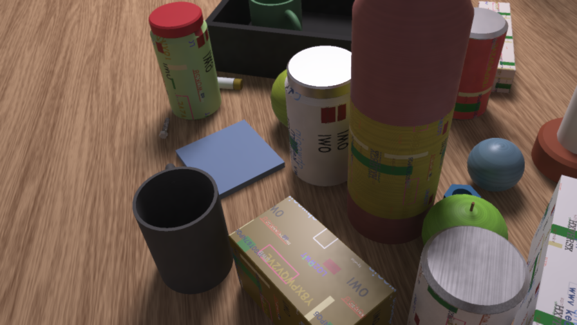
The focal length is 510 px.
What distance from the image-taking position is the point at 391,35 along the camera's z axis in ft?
1.138

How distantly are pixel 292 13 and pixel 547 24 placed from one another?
399 millimetres

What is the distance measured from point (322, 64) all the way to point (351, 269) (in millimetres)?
207

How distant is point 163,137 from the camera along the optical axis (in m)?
0.641

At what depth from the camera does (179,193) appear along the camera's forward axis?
0.484 meters

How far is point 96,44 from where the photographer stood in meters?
0.820

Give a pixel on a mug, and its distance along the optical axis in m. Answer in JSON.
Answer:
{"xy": [190, 245], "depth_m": 0.429}

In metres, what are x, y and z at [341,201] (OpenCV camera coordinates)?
(0.058, 0.042, 0.550)

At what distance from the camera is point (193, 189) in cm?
48.1

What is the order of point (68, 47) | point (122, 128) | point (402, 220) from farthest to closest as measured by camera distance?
point (68, 47)
point (122, 128)
point (402, 220)

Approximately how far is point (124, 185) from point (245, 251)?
0.774ft

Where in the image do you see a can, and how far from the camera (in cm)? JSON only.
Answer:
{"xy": [469, 279], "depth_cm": 34.9}

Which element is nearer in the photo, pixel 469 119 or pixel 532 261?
pixel 532 261

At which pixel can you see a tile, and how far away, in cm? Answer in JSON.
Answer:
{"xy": [232, 157], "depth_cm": 59.8}

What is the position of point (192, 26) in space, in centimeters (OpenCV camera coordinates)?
(-10.9, -15.5, 57.7)

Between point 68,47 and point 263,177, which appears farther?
point 68,47

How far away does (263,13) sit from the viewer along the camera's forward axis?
71.3 cm

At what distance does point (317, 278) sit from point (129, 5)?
707 mm

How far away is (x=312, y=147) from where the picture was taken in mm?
522

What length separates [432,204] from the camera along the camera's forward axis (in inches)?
19.42

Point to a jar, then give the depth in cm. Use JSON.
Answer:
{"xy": [319, 114], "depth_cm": 48.8}
